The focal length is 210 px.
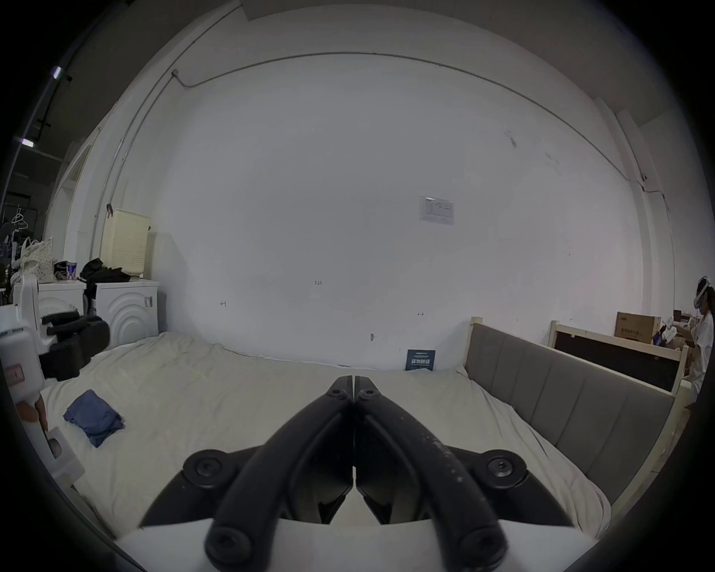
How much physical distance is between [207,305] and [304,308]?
2.397 ft

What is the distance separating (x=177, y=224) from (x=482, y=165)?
2356 mm

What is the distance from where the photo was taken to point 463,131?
1.19 m

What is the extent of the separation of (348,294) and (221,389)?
0.82 meters

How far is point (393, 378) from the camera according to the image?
1.03m

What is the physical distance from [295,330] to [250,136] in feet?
4.81

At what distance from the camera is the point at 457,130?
1.19 meters

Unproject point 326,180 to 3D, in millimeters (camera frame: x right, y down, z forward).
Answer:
(-193, -661, 1203)

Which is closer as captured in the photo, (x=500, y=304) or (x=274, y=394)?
(x=274, y=394)

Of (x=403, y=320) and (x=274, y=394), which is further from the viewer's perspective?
(x=403, y=320)

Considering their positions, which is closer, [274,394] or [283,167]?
[274,394]

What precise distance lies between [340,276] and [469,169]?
1152 millimetres

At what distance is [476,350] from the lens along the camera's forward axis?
39.55 inches

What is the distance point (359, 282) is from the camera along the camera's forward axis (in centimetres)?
121.0

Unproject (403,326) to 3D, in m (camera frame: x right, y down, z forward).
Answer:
(0.268, 0.236, 1.210)

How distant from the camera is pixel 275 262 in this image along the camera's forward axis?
3.984ft

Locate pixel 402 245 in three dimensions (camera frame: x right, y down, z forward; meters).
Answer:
(0.258, -0.243, 1.205)

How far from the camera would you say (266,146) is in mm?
1199

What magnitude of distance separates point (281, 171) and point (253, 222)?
38.5 cm

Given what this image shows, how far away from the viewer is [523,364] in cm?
61.6

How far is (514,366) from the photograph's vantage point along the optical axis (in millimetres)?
663
